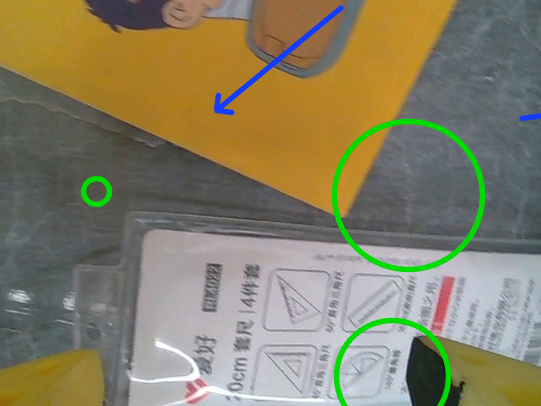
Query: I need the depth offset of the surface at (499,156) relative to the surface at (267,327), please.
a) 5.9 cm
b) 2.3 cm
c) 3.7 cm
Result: b
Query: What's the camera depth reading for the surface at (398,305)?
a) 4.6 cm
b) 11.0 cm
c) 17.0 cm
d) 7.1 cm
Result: c
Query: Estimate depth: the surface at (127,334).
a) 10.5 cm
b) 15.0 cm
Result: b
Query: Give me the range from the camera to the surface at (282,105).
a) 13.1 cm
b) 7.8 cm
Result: a
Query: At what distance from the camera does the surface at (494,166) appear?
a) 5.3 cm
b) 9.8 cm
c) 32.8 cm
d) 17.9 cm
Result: d
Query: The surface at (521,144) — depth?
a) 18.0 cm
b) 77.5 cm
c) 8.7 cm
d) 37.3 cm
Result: a
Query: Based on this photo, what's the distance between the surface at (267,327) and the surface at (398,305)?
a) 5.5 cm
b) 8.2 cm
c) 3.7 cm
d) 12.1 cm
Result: a
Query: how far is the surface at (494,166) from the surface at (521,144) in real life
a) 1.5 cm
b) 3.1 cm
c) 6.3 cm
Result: a
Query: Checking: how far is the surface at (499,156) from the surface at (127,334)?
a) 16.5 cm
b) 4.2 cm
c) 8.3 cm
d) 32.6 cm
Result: a
